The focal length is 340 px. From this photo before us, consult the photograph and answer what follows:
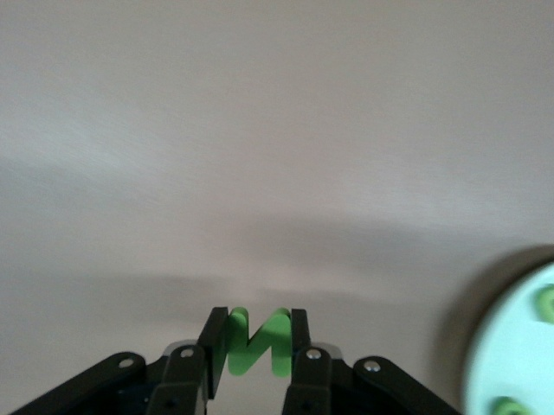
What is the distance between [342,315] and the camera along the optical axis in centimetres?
23.6

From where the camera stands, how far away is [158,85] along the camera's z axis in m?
0.215

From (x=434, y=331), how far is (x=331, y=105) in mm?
179

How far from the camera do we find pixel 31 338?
0.212 meters

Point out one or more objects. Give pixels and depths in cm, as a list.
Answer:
- green letter (255,341): 15.5 cm

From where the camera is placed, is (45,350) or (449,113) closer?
(45,350)

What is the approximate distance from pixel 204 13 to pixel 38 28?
10.2cm

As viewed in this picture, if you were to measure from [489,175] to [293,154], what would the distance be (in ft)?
0.479

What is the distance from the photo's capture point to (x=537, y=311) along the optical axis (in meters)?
0.246

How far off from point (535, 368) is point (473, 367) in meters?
0.050

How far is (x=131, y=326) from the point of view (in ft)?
0.718

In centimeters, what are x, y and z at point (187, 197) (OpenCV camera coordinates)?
(-6.0, -0.9, 22.0)

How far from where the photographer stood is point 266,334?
154 mm

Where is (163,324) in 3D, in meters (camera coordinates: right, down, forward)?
(-0.077, 0.075, 0.221)

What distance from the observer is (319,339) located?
235 millimetres

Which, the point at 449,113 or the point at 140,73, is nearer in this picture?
the point at 140,73

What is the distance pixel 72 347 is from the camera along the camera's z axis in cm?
21.5
